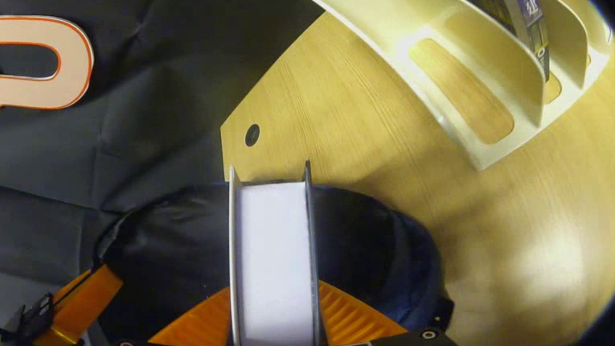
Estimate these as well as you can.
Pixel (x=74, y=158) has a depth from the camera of 17.0 inches.
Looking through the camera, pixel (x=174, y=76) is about 17.4 inches away.
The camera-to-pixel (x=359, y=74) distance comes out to 15.3 inches.
